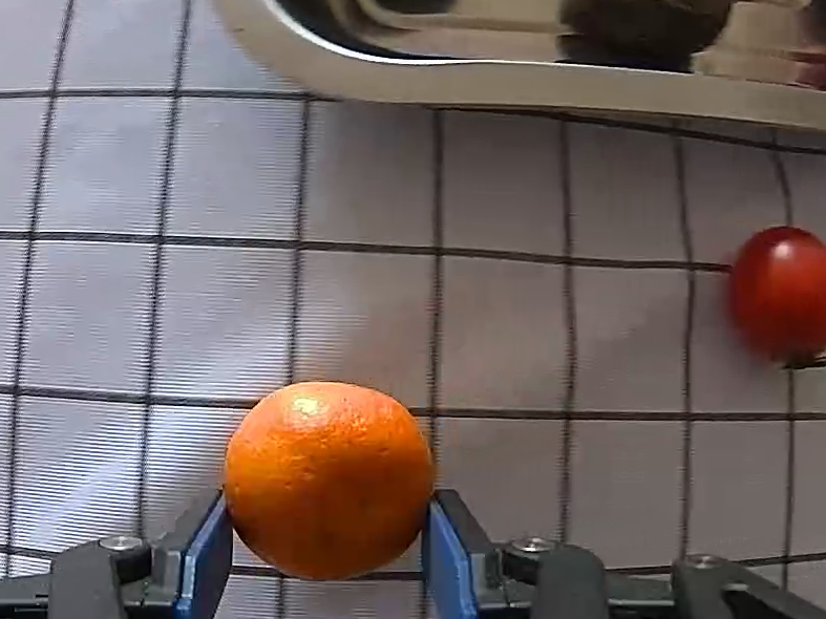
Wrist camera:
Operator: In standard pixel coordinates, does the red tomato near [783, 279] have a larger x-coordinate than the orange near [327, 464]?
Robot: yes
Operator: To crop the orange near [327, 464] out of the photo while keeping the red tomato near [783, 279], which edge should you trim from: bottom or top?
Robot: bottom
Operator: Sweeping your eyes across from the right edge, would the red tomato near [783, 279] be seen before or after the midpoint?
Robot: before
